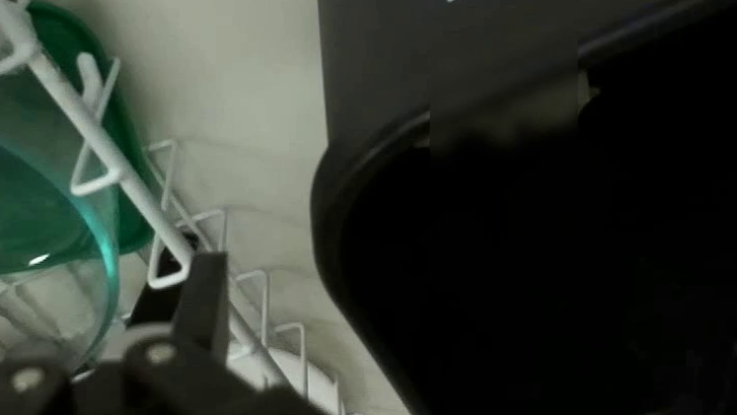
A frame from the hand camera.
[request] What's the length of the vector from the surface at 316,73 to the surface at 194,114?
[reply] ~5.7 cm.
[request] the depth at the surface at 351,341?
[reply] ~42.5 cm.
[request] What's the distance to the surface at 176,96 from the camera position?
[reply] ~31.1 cm.
